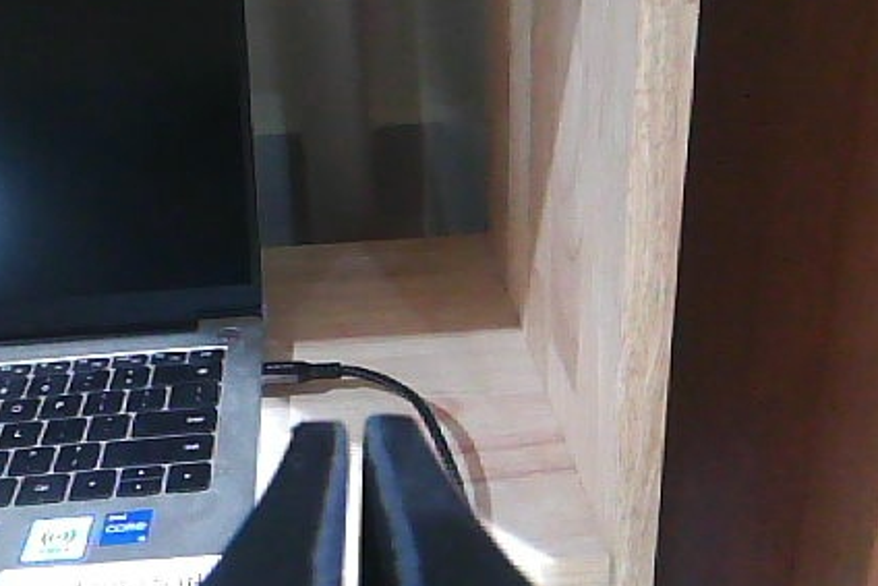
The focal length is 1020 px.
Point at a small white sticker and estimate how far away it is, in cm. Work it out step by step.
Pixel: (59, 539)
Opposite edges: (26, 541), (88, 537)
Span in pixels = sqrt((88 - 26)^2 + (541 - 537)^2) = 62 px
True span ≈ 2.4 cm
Distance from the camera = focal length * true span / span in pixels = 1020 * 2.4 / 62 = 39.5 cm
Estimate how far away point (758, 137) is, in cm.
53.5
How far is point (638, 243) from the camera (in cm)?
32.8
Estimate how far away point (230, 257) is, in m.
0.546
